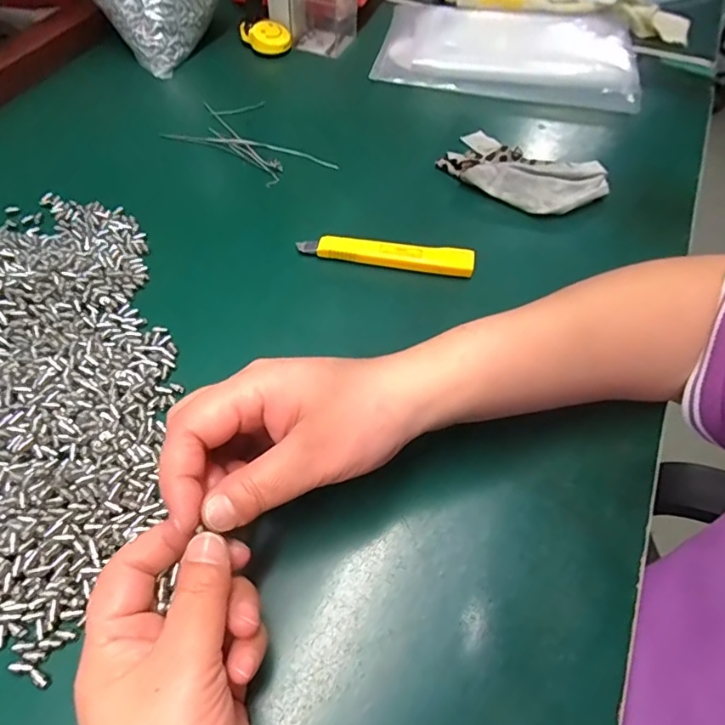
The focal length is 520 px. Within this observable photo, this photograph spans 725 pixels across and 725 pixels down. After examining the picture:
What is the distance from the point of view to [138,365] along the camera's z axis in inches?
12.62

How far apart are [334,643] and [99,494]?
144 millimetres

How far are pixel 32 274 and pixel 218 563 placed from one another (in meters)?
0.255

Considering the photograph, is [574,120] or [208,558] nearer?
[208,558]

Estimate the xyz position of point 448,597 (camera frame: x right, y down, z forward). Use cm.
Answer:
(4.2, 11.7, 24.9)

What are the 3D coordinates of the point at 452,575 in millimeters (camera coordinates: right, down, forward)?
(45, 108, 255)

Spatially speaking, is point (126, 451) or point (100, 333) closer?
point (126, 451)

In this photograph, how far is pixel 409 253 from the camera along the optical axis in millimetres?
383

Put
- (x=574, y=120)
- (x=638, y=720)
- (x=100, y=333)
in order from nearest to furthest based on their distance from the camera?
(x=638, y=720) → (x=100, y=333) → (x=574, y=120)

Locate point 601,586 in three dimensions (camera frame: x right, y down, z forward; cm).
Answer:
(11.9, 11.3, 25.4)

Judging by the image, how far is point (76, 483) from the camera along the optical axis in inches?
10.39

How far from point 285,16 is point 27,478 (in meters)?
0.547

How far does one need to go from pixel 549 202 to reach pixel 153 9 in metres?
0.434

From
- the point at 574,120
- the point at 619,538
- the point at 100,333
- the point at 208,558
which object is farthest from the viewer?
the point at 574,120

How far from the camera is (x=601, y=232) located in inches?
16.78

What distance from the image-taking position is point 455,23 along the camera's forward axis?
1.968 ft

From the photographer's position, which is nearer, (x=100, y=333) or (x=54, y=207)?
(x=100, y=333)

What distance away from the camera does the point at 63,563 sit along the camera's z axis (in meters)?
0.241

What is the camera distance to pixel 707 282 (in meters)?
0.290

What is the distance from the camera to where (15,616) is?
0.230 metres

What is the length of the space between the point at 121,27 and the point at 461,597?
623 mm

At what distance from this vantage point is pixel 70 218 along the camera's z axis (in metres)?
0.403

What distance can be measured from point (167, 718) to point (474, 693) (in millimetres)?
135
